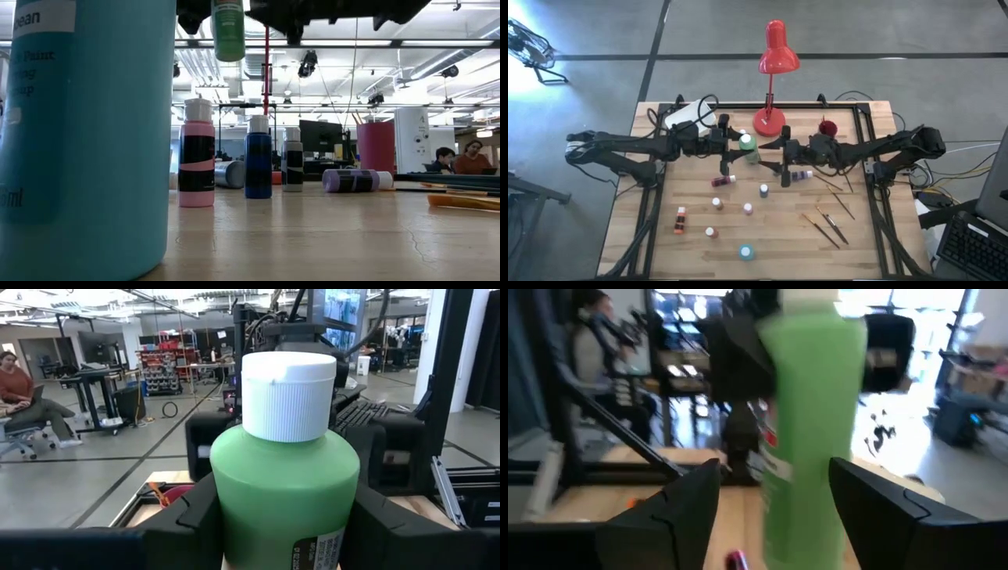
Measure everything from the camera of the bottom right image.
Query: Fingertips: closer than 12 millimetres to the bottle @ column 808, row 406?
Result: Nope
